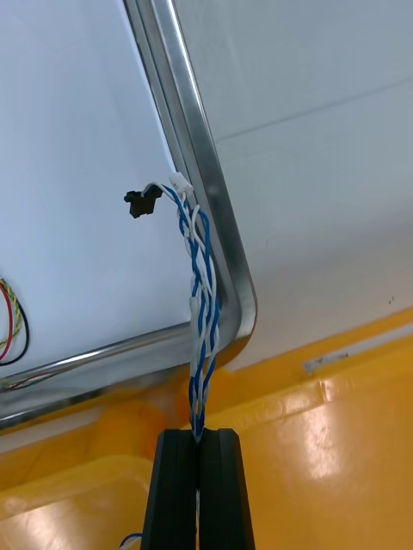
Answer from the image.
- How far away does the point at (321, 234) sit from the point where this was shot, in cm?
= 23.1
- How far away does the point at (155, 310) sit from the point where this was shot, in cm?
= 22.9
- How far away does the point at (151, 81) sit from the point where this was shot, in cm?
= 19.9
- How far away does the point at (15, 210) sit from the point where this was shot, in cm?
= 21.0
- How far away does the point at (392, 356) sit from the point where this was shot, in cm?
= 20.1
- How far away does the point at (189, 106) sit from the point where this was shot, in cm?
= 17.9
